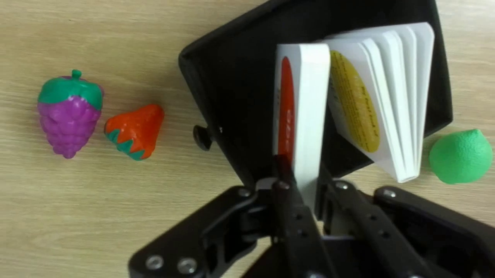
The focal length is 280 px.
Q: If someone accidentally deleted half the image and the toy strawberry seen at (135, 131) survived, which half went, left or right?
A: right
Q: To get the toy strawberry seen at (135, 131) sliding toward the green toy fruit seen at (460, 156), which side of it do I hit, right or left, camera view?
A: left
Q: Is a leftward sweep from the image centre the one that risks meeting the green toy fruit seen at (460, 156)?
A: no
